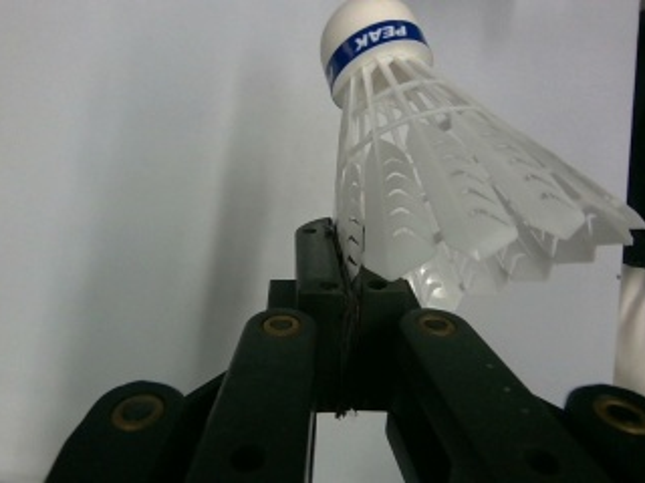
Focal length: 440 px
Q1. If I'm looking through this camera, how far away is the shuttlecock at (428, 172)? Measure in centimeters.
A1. 8.5 cm.

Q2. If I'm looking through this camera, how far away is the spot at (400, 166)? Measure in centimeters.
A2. 8.8 cm.

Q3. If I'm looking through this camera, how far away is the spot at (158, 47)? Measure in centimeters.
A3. 23.8 cm.

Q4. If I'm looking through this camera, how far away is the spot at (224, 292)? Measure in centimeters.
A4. 22.7 cm.

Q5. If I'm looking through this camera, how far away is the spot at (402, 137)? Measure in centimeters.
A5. 8.9 cm.

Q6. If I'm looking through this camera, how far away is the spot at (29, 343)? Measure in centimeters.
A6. 21.6 cm.

